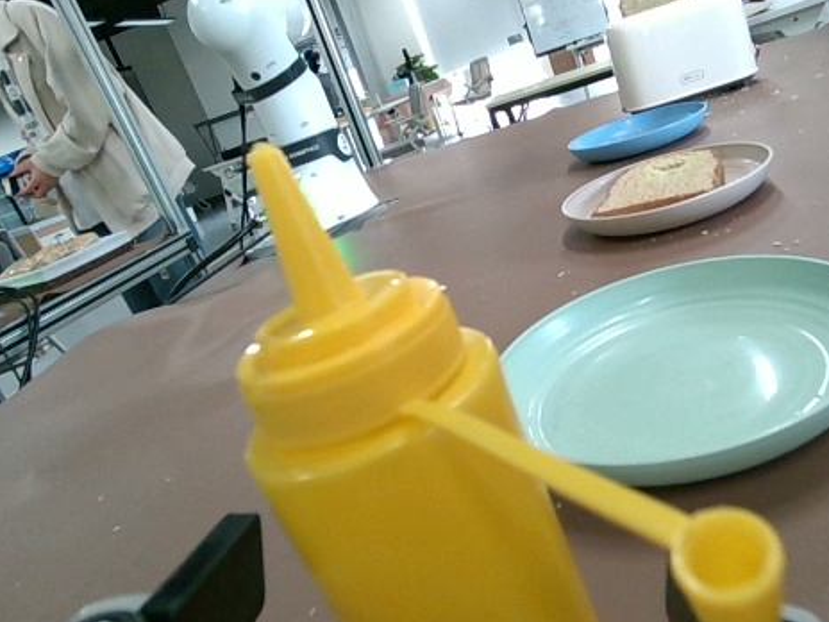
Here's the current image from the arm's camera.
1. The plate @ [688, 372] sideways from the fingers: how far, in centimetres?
10.1 centimetres to the right, approximately.
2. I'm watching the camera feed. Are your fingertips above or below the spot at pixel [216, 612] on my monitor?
In the picture, the fingertips are above the spot at pixel [216, 612].
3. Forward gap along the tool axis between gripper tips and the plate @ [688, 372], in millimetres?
That'd be 191 millimetres.
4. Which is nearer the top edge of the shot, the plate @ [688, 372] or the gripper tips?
The plate @ [688, 372] is closer to the top edge than the gripper tips.
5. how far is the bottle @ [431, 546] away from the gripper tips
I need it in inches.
The fingertips are 2.2 inches from the bottle @ [431, 546].
